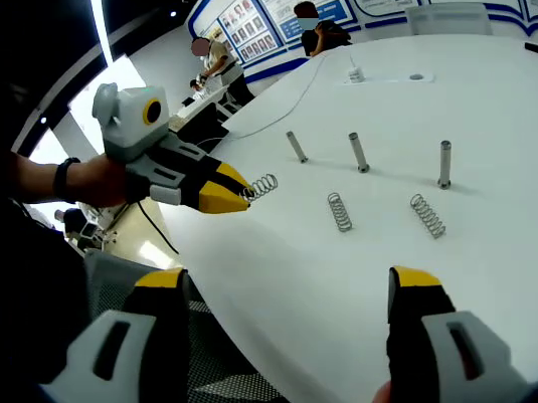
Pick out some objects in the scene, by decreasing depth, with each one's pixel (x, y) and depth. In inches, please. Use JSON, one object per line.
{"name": "metal rod", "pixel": [363, 167], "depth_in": 10.7}
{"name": "metal rod", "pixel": [443, 182], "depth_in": 7.5}

